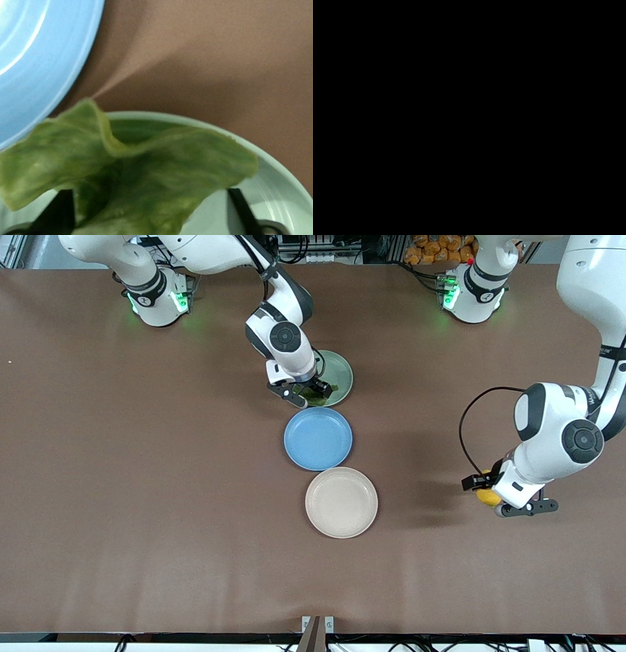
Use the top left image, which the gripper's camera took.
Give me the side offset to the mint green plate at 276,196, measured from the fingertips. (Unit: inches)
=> 2.5 in right.
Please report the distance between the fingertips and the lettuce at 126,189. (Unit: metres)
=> 0.041 m.
